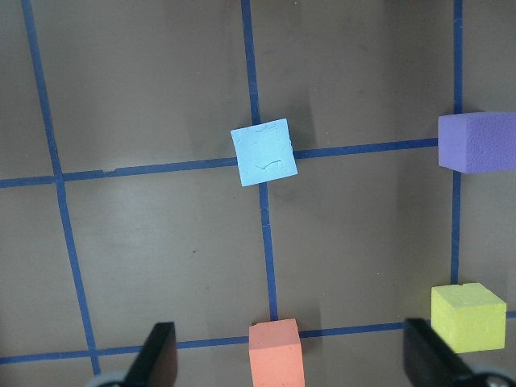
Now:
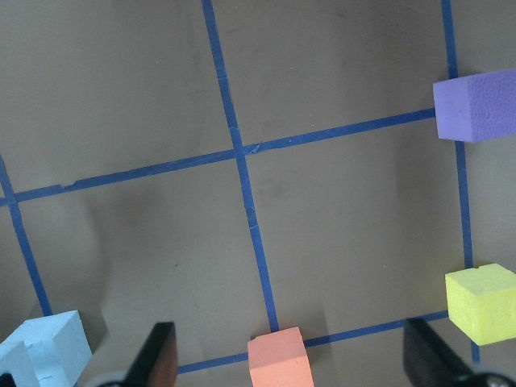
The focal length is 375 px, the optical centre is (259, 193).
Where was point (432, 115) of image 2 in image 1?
[435, 144]
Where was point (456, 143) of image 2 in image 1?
[454, 172]
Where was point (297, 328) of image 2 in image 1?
[294, 320]
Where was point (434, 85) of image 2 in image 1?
[439, 118]
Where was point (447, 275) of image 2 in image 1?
[433, 288]
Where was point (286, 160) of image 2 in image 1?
[301, 170]
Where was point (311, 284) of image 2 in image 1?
[311, 282]
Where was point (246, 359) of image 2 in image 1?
[246, 341]
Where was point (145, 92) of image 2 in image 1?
[185, 98]
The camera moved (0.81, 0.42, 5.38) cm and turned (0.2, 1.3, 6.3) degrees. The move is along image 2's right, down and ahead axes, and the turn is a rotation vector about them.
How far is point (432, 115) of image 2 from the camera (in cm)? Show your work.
Same point in image 1: (435, 144)
Lens distortion: small
With the camera's turn undone = (435, 144) rotated by (-0.2, -1.3, -6.3) degrees = (418, 127)
Parallax in x = 418 - 432 = -14 px
Pixels from centre = 418 - 259 = 159 px
Depth = (focal length × move right - pixels from centre × move ahead) / parallax = (375 × 0.81 - 159 × 5.38) / (-14) = (303.75 - 855.42) / (-14) = -551.67 / (-14) = 39.4 cm
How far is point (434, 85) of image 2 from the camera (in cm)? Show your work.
Same point in image 1: (439, 118)
Lens distortion: small
With the camera's turn undone = (439, 118) rotated by (-0.2, -1.3, -6.3) degrees = (419, 102)
Parallax in y = 102 - 85 = 17 px
Pixels from centre = 102 - 193 = -91 px
Depth = (focal length × move down - pixels from centre × move ahead) / parallax = (375 × 0.42 - (-91) × 5.38) / 17 = (157.5 - (-489.58)) / 17 = 647.08 / 17 = 38.1 cm
